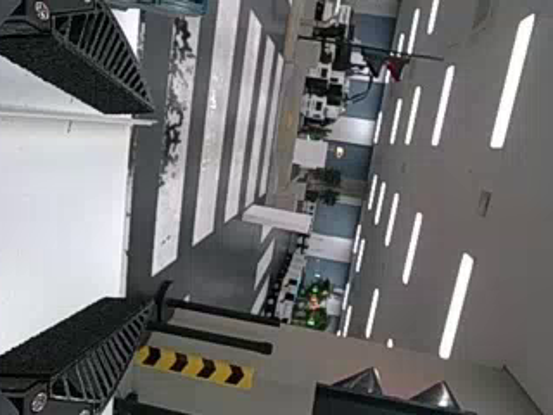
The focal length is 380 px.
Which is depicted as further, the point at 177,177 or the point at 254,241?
the point at 254,241

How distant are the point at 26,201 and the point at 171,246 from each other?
2452mm

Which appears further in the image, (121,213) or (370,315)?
(370,315)

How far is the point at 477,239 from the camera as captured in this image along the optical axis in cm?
383.5

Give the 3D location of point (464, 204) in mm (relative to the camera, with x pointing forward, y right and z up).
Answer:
(4357, 2213, 31)

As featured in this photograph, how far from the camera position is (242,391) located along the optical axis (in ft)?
7.743

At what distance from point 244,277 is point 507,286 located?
385.6 centimetres

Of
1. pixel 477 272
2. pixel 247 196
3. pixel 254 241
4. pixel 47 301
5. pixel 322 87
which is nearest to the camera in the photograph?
pixel 47 301

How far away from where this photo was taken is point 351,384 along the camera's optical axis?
68.75 inches

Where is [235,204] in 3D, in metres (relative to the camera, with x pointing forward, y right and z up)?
(4.544, -0.487, 0.032)

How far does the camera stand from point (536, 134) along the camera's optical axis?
3.026 metres

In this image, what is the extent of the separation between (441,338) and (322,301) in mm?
6725

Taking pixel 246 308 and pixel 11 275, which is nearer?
pixel 11 275

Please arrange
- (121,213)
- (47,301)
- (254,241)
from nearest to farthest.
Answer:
(47,301) < (121,213) < (254,241)

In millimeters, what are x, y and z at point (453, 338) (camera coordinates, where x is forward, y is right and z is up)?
(3985, 1912, -1411)

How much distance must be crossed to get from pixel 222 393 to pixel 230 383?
8.2 centimetres

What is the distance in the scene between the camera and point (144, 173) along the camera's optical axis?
220.8 centimetres

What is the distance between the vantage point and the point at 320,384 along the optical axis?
66.43 inches

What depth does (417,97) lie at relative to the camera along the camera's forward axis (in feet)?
26.503

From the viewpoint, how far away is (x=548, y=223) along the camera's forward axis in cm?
266.4

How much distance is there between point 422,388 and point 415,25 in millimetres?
9376

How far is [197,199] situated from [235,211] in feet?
4.719

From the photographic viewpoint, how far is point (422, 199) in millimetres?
6260
